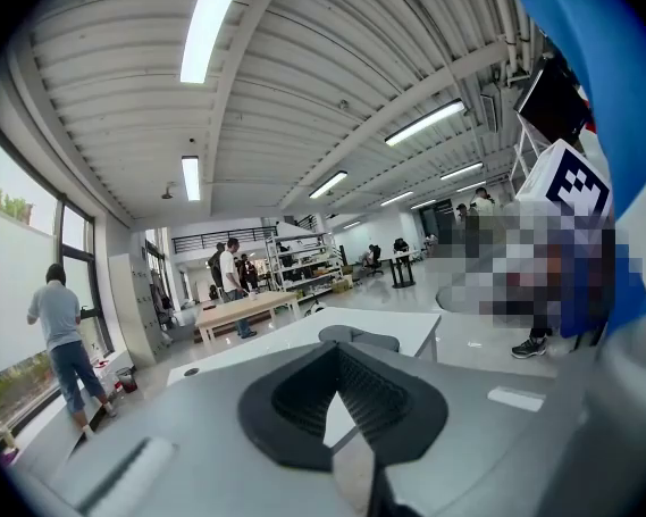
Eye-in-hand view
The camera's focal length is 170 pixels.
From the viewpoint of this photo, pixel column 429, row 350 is 44 cm away.
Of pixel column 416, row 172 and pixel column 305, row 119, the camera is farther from pixel column 416, row 172.
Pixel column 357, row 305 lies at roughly 323 cm from the camera.
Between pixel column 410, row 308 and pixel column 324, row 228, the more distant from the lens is pixel column 324, row 228.
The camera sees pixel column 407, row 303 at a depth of 263 cm.
